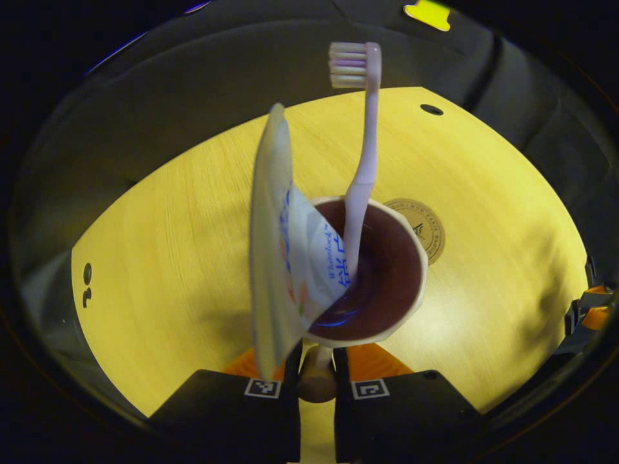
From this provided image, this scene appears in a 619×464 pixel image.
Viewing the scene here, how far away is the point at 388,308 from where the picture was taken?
0.091m

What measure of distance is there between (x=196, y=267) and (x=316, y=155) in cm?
22.6

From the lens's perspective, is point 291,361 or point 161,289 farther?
point 161,289

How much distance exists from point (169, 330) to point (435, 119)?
598 mm

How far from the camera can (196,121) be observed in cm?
25.4

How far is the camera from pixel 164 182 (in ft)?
0.923

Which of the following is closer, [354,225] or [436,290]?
[354,225]

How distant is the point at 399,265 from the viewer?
0.329ft

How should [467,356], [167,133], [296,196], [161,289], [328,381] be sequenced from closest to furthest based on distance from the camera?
[328,381]
[296,196]
[467,356]
[161,289]
[167,133]

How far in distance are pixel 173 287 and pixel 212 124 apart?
0.965ft

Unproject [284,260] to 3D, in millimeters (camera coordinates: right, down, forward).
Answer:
(-12, 15, 94)

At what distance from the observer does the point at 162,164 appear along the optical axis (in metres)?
0.297

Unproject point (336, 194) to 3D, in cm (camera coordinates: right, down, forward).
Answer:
(3.2, -5.0, 24.1)

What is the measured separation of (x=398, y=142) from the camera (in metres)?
0.274

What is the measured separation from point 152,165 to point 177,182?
0.092m

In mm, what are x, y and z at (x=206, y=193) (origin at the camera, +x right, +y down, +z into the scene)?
(-145, -62, 258)

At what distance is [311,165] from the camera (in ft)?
0.859

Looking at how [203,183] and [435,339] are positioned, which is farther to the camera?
[203,183]

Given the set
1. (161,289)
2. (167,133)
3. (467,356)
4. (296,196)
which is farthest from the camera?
(167,133)

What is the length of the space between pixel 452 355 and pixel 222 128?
0.503 meters

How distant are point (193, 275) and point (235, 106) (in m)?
0.300

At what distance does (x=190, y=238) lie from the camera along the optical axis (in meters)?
0.231

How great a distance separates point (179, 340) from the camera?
0.576 ft
